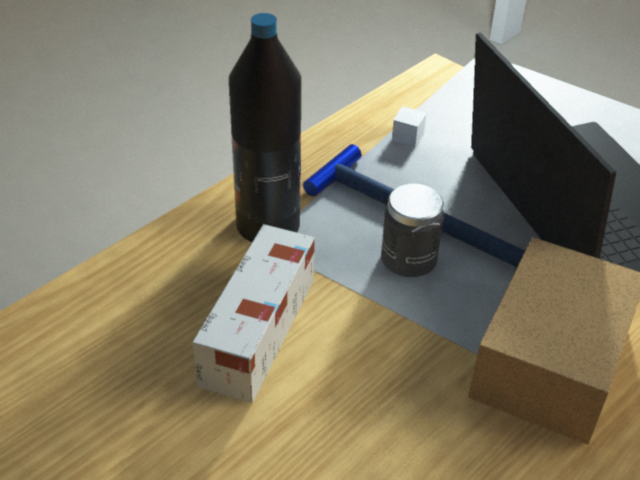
**Question:** what is distance of the laptop @ column 554, row 165 to the camera
Tell me briefly.
**Answer:** It's about 112 centimetres away.

**Question:** what is distance of point column 250, row 278 to the camera
Tell me briefly.
**Answer:** Around 104 centimetres.

**Question:** If you measured from the camera, would the box @ column 254, row 314 or point column 177, row 64 be closer? Tell me briefly.
**Answer:** The box @ column 254, row 314, by the look of it.

**Question:** Can you tell how far the jar @ column 412, row 230 is from the camera? Tell me briefly.
**Answer:** The camera is 110 centimetres from the jar @ column 412, row 230.

